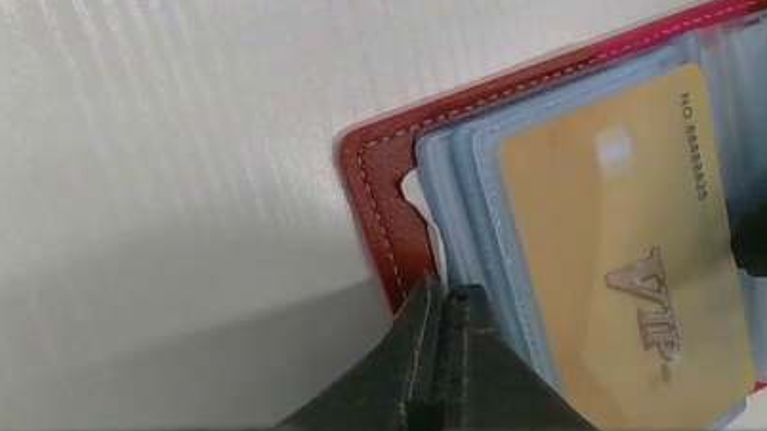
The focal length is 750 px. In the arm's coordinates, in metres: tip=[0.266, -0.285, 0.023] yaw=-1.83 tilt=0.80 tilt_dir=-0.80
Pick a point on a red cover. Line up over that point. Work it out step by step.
Red cover: pixel (376, 151)
Going straight down, the gripper lands at: (439, 289)
Error right in the picture: about -0.014 m
Error up in the picture: about 0.030 m
Picture right, in the arm's axes = (cos(yaw), sin(yaw)) = (cos(-1.83), sin(-1.83)) = (-0.256, -0.967)
Picture up, in the arm's axes = (-sin(yaw), cos(yaw)) = (0.967, -0.256)
Move = error right * picture right + error up * picture up = -0.014 * (-0.256, -0.967) + 0.030 * (0.967, -0.256) = (0.033, 0.006) m
Goal = tip + move = (0.266, -0.285) + (0.033, 0.006) = (0.299, -0.279) m
Distance to move = sqrt(0.033^2 + 0.006^2) = 0.034 m
Lined up before moving (within 0.02 m)? 0.034 >= 0.02, so no
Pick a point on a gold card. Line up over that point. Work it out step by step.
Gold card: pixel (613, 184)
Going straight down, the gripper lands at: (439, 289)
Error right in the picture: about 0.032 m
Error up in the picture: about 0.022 m
Picture right, in the arm's axes = (cos(yaw), sin(yaw)) = (cos(-1.83), sin(-1.83)) = (-0.256, -0.967)
Picture up, in the arm's axes = (-sin(yaw), cos(yaw)) = (0.967, -0.256)
Move = error right * picture right + error up * picture up = 0.032 * (-0.256, -0.967) + 0.022 * (0.967, -0.256) = (0.013, -0.037) m
Goal = tip + move = (0.266, -0.285) + (0.013, -0.037) = (0.279, -0.322) m
Distance to move = sqrt(0.013^2 + (-0.037)^2) = 0.039 m
Lined up before moving (within 0.02 m)? 0.039 >= 0.02, so no
